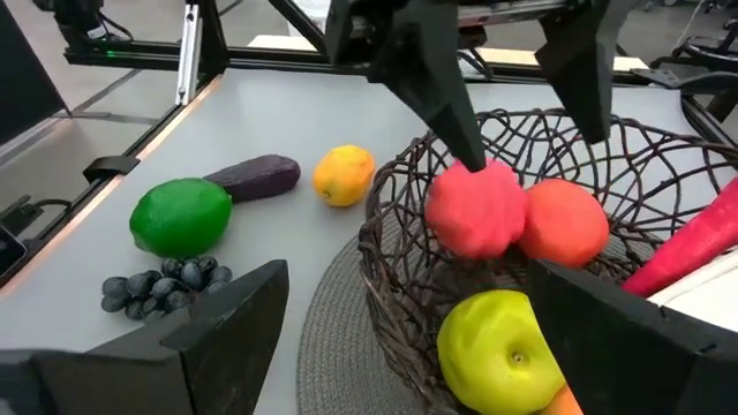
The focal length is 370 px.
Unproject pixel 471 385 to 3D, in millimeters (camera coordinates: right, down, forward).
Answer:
(55, 97, 203)

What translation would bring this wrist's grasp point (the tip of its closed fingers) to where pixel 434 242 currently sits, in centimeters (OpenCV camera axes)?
(4.6, 1.2, 22.4)

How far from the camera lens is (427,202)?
0.277 metres

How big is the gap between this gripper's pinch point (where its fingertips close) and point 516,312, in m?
0.129

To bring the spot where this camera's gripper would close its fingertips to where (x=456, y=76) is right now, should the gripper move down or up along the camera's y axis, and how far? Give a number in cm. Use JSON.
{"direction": "up", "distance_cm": 7.9}

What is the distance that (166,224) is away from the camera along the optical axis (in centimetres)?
30.6

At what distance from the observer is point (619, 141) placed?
0.435 metres

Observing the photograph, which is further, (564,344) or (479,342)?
(479,342)

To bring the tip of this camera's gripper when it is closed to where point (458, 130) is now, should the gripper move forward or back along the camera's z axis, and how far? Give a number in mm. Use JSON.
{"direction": "forward", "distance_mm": 68}

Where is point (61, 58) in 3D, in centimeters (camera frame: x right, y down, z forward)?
(-212.4, -103.5, 253.9)

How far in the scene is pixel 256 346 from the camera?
84 millimetres

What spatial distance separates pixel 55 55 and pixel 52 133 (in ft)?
3.541

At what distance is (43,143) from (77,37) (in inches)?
66.69

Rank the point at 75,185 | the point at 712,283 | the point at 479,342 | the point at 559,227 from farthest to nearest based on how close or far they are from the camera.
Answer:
the point at 75,185, the point at 559,227, the point at 712,283, the point at 479,342

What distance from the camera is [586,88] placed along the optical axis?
0.204m

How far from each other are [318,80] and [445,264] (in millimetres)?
390

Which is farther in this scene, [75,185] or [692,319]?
[75,185]

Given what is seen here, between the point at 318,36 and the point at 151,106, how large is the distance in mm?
1961

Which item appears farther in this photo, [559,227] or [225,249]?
[225,249]

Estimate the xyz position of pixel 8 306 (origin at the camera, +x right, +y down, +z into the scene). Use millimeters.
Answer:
(-298, 80, 304)

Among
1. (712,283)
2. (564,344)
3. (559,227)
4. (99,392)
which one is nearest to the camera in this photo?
(99,392)

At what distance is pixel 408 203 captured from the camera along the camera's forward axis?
0.287m

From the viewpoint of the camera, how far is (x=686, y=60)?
2468 mm

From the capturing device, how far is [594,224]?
280 millimetres

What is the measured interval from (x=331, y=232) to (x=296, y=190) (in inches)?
2.87

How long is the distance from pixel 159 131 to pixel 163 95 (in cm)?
204.3

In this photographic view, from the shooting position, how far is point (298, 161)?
1.442 ft
